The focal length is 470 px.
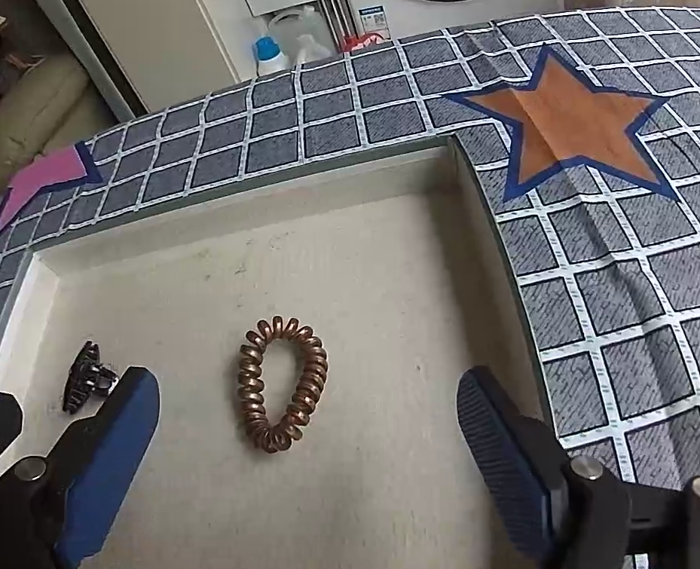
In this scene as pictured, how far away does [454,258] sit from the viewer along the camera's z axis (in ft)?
0.745

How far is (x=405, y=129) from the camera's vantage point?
292 mm

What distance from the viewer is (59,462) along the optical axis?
0.230 ft

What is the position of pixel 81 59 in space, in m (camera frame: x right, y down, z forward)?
(-0.654, -0.551, 0.901)

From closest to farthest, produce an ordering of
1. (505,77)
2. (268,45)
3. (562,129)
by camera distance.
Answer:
1. (562,129)
2. (505,77)
3. (268,45)

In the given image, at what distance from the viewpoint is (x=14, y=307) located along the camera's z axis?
252 mm

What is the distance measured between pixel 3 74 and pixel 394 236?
1130mm

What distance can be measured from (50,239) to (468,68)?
13.00 inches

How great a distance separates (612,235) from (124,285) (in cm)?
28.7

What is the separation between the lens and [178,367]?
22.8 centimetres

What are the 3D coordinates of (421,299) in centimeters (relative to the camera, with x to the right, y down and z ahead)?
(3.4, 0.7, 21.9)

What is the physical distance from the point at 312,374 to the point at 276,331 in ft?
0.092

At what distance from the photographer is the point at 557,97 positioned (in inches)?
10.86

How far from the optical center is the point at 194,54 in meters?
0.909

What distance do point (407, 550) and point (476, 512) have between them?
3.0 cm

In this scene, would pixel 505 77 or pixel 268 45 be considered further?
pixel 268 45

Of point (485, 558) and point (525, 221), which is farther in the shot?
point (525, 221)

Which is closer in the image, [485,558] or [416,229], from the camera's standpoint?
[485,558]

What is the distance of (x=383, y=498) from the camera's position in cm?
17.2

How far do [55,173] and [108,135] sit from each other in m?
0.073

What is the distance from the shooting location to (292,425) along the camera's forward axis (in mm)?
179

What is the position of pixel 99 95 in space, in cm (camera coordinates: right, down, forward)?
(-65.9, -49.9, 102.8)

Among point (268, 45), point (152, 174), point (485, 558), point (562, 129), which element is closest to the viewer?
point (485, 558)
